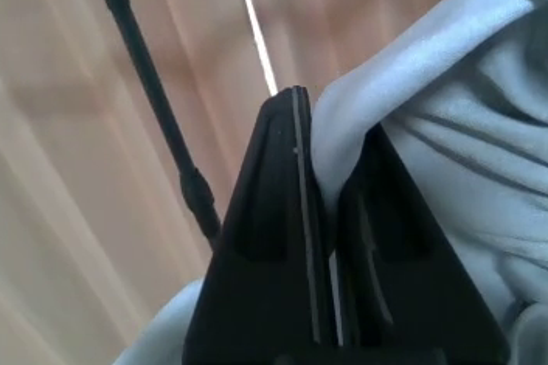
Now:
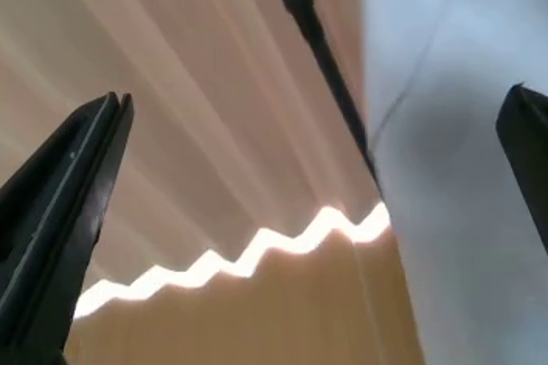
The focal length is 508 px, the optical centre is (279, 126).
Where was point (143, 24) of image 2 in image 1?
[47, 171]
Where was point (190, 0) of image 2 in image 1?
[99, 154]
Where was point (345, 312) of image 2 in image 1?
out of view
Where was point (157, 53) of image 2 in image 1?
[58, 199]
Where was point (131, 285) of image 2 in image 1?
out of view
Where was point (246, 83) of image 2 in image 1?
[146, 234]
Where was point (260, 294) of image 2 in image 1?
out of view
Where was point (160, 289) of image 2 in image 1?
out of view
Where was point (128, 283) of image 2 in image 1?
out of view
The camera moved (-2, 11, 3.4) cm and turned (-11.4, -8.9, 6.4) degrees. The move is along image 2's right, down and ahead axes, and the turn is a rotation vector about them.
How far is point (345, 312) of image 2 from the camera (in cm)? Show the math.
In image 1: out of view, so can't triangulate
Estimated depth ≈ 116.0 cm
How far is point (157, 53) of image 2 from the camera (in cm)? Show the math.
In image 1: (58, 199)
Lens distortion: small
Corrected for the turn = (58, 199) rotated by (11.4, 8.9, -6.4) degrees = (152, 115)
Disparity in y = 115 - 53 = 62 px
Pixels from centre = 115 - 126 = -11 px
Depth = (focal length * move down - pixels from centre * move ahead) / disparity = (508 * 11 - (-11) * 3.4) / 62 = (5588 - (-37.4)) / 62 = 5625.4 / 62 = 90.7 cm
